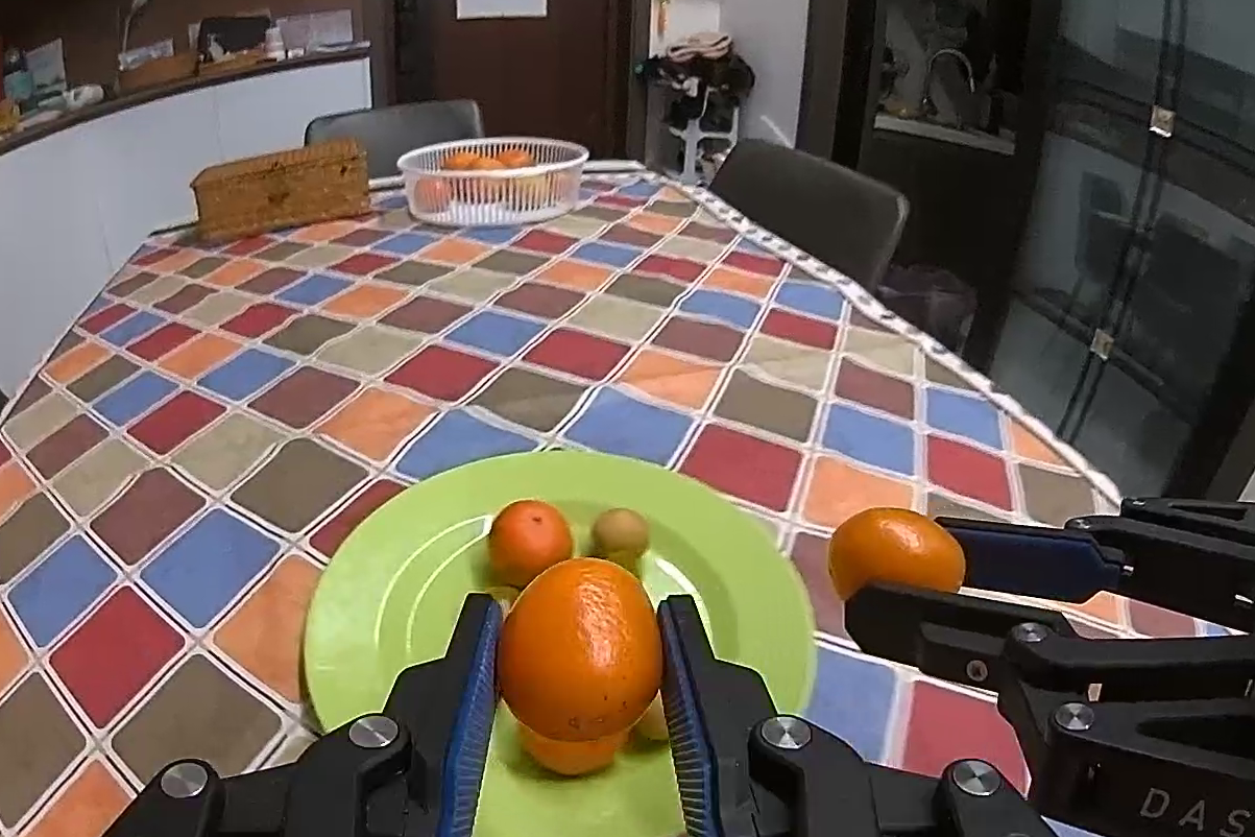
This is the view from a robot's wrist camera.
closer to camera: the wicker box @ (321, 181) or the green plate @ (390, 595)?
the green plate
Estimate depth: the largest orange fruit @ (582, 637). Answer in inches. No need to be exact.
4 in, roughly.
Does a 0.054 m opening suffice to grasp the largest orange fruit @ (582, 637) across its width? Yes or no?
Yes.
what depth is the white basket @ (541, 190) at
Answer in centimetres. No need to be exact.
Looks like 79 cm.
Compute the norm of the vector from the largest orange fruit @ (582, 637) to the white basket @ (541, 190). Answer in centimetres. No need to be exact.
Straight line: 78 cm.
